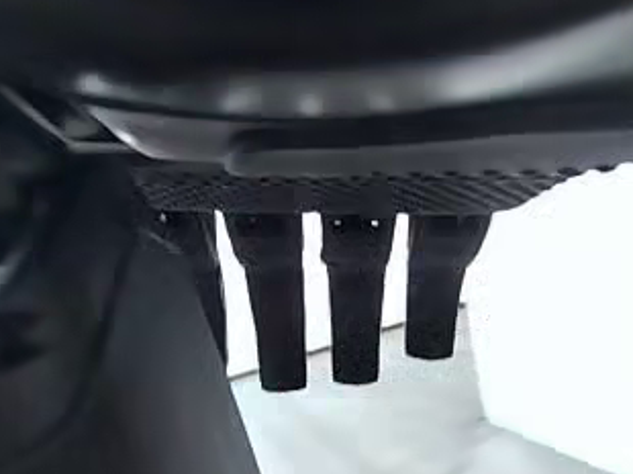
Q1. From the camera, how far is the point at (299,125)? I need it in centimeters. A rough figure will do.
A1. roughly 6cm

Q2. depth from camera for the point at (103,462)
I need it in centimeters. A rough figure will do.
A2. roughly 6cm

Q3. Report the depth value at the point at (248,160). I need it in centimeters. A rough figure will do.
A3. roughly 7cm

Q4. Please tell me the depth of the point at (344,178) as seen from the camera. I need it in centimeters. A rough figure will do.
A4. roughly 8cm

